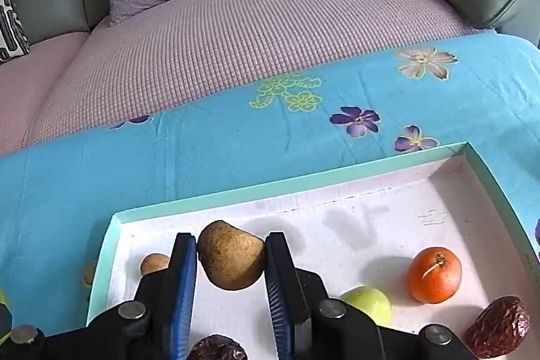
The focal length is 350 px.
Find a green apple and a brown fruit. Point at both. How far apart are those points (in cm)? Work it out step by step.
Green apple: at (370, 300), depth: about 16.2 cm
Brown fruit: at (232, 256), depth: about 10.9 cm
Gap in the image plane: about 8.6 cm
Depth gap = 16.2 - 10.9 = 5.3 cm
Distance = sqrt(gap in the image plane^2 + depth gap^2) = sqrt(8.6^2 + 5.3^2) = 10.1 cm
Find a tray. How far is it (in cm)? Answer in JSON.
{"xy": [354, 225], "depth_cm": 23.6}
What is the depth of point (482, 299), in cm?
16.6
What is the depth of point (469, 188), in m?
0.223
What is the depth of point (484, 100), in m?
0.282
